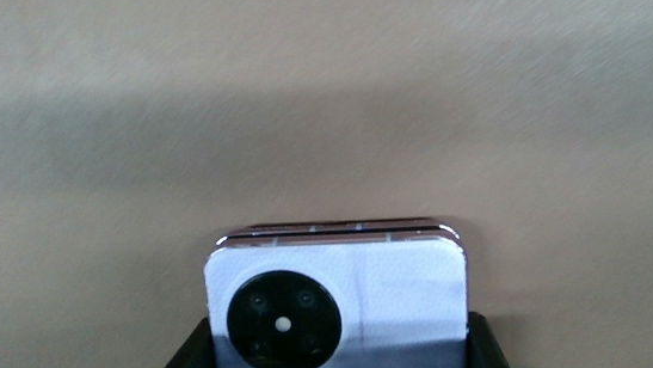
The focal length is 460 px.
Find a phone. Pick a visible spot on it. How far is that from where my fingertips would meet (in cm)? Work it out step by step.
Where the fingertips would meet: at (344, 329), depth ≈ 16.4 cm
Phone: at (337, 333), depth ≈ 12.7 cm
Ahead = object depth − fingertip depth = 12.7 − 16.4 = -3.7 cm
Right of the fingertips ≈ 0.0 cm
Down from the fingertips ≈ -1.2 cm
Straight-line distance = √(ahead² + right² + down²) = √((-3.7)² + 0.0² + (-1.2)²) = 3.9 cm
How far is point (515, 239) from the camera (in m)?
0.14
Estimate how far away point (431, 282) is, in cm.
12.7
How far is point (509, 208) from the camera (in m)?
0.14
